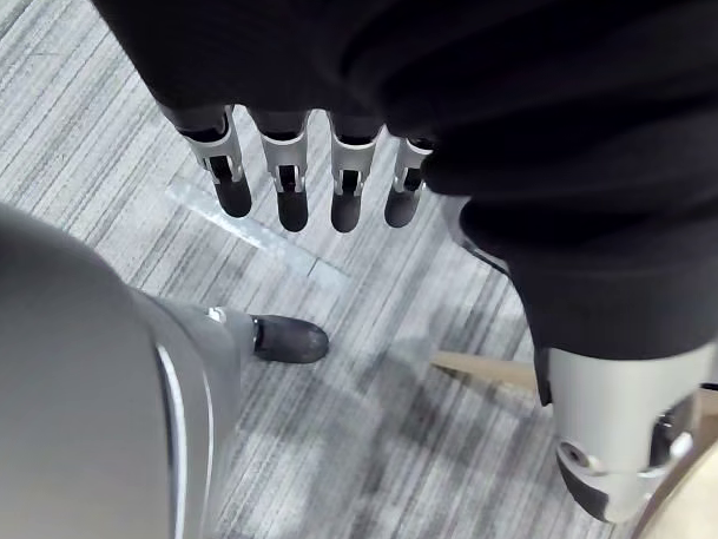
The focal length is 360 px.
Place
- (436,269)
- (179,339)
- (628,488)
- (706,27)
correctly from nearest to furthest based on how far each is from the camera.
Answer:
(706,27) < (628,488) < (179,339) < (436,269)

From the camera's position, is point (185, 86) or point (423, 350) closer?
point (185, 86)

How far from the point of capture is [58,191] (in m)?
0.488

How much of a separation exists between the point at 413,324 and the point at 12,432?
1.588 feet

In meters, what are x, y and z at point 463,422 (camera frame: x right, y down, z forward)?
(0.155, 0.228, 0.524)

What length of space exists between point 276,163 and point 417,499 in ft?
1.704

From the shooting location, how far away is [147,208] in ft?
1.657

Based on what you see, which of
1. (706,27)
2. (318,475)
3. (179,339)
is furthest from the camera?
(318,475)

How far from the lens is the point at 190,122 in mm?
106

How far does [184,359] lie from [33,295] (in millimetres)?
77

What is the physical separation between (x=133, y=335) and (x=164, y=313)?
0.059m

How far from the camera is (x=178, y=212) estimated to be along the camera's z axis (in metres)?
0.511

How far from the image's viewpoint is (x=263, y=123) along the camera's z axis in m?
0.121

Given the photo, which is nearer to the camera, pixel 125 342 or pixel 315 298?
pixel 125 342

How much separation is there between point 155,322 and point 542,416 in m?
0.581

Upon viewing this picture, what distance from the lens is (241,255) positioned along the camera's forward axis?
51.3 cm

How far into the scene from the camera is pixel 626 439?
0.057 m

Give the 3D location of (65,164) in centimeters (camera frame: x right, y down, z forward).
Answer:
(-40.2, -14.3, 49.6)

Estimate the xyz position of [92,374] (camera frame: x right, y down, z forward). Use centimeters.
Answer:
(-8.0, 3.2, 10.7)

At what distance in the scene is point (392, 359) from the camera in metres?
0.522

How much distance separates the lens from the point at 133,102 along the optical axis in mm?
527

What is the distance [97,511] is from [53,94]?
2.047 feet
